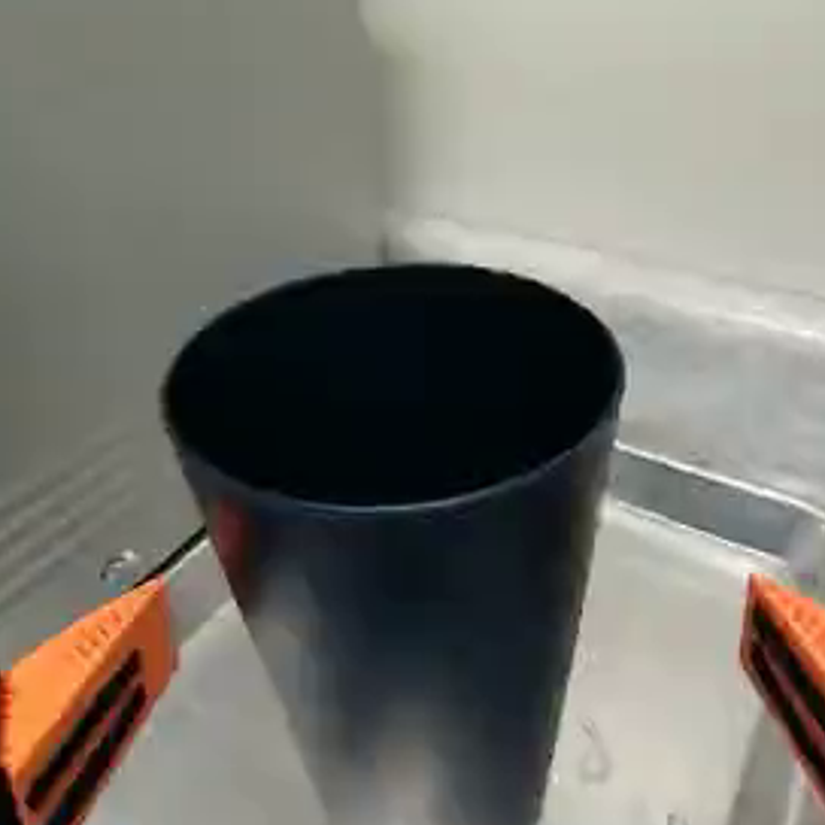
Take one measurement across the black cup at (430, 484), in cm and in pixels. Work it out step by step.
Real size ≈ 14.2 cm
Edge pixels: (343, 270), (548, 776)
Apparent size = √((548 - 343)² + (776 - 270)²) = 546 px
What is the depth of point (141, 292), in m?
0.239
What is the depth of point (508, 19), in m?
0.321
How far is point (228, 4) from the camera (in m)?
0.234
